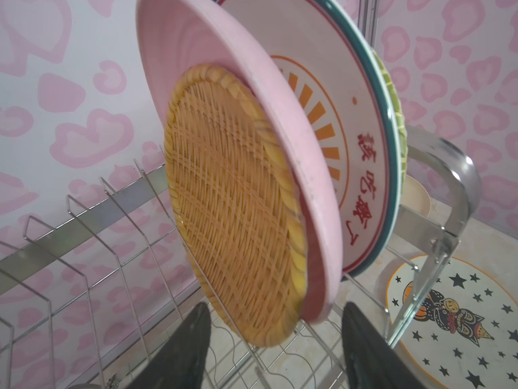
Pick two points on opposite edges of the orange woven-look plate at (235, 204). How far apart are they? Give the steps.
Real size ≈ 15.4 cm
Edges: (201, 64), (271, 345)
Apparent size = √((271 - 201)² + (345 - 64)²) = 290 px
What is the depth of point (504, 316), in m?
0.39
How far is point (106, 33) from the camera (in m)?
0.29
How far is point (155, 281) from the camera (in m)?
0.49
